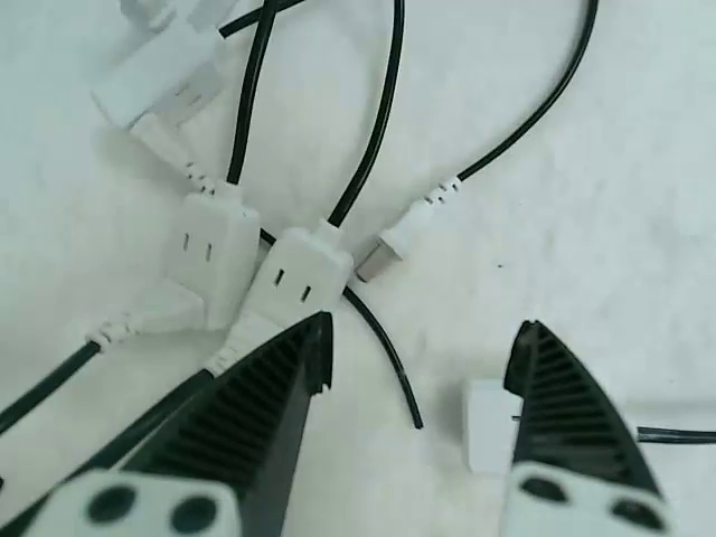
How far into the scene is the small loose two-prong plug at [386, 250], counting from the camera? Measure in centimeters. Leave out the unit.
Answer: 19.7
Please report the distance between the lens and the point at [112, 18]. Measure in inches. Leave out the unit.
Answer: 9.2
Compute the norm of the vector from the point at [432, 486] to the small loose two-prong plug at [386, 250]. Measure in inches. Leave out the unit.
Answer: 3.6
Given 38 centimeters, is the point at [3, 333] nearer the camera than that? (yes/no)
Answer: Yes.
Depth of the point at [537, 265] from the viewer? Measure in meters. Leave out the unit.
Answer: 0.193
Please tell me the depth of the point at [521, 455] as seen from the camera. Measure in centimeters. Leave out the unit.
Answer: 8.2
